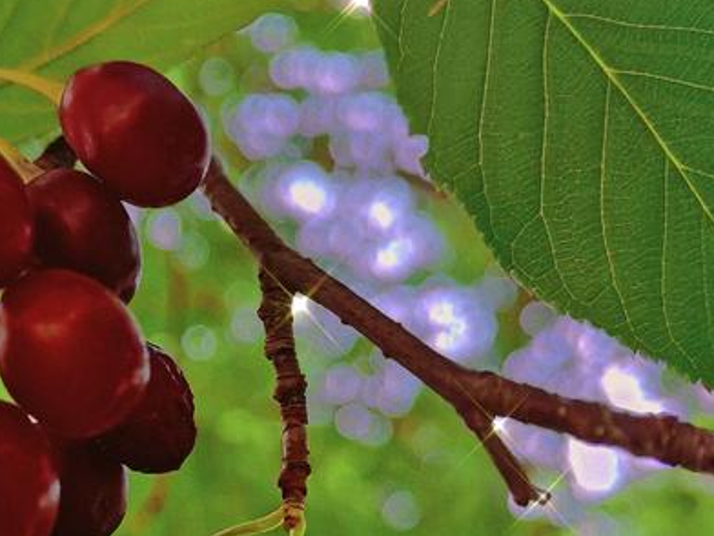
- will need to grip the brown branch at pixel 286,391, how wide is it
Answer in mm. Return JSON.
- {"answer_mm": 3}
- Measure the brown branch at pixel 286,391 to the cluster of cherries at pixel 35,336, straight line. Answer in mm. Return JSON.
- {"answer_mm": 43}
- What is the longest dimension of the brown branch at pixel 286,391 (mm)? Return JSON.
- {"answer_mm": 26}
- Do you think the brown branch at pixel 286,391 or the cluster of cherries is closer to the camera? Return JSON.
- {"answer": "cluster of cherries"}
